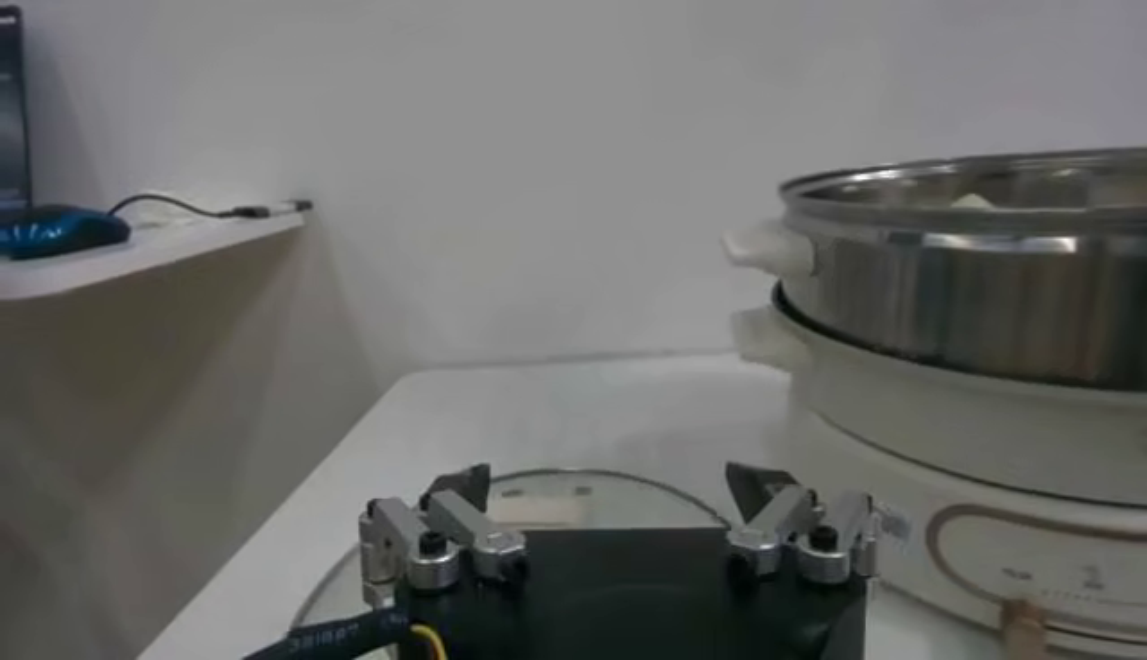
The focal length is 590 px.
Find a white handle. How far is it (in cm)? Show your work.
Location: (766, 246)
Edges: (724, 249), (812, 249)
Apparent span = 812 - 724 = 88 px
True span: about 4.9 cm
Depth = focal length * true span / apparent span = 590 * 4.9 / 88 = 32.9 cm
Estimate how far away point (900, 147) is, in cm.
62.7
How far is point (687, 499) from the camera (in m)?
0.428
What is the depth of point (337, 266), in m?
0.718
